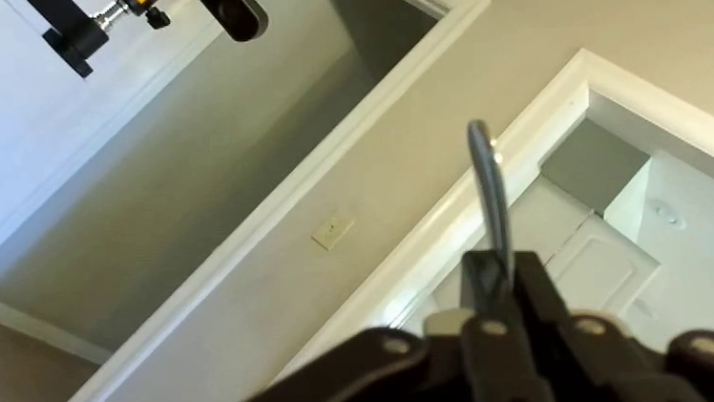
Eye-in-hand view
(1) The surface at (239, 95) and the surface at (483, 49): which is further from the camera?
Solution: The surface at (239, 95)
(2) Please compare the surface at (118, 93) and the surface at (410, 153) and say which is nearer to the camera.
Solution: The surface at (410, 153)
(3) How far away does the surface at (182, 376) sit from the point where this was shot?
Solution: 2.09 meters
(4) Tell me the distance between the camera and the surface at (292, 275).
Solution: 2.10 meters
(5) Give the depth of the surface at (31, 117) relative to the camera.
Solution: 2.44 meters
